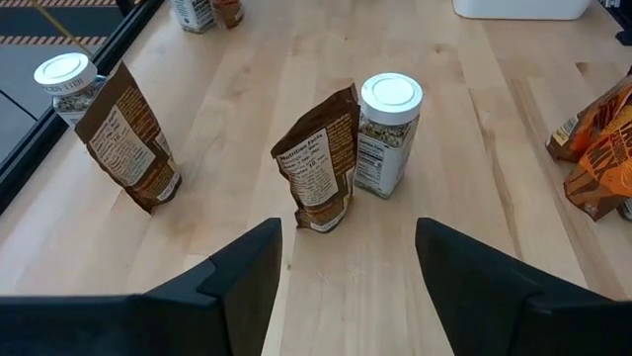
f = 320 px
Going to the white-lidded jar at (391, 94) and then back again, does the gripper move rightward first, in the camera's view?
Yes.
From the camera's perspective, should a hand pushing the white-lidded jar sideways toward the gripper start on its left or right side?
Right.
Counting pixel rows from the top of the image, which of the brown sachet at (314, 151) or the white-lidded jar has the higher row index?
The brown sachet.
